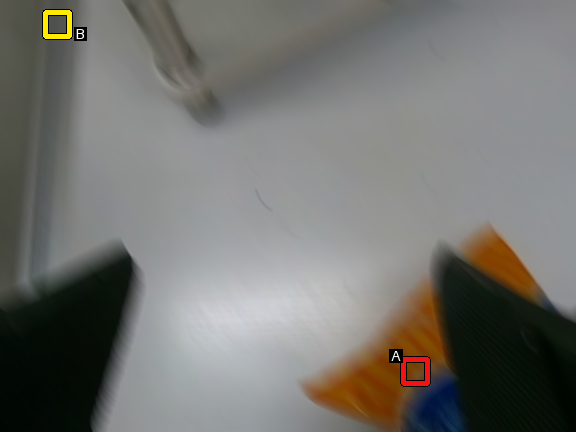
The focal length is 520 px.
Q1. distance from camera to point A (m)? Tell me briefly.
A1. In this image, the depth of point A is roughly 0.283 m.

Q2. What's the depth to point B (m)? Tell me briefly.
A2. Along the camera's viewing axis, point B is 0.491 m out.

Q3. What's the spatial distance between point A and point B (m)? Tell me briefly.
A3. Taking depth into account, point A and point B are 0.445 m apart.

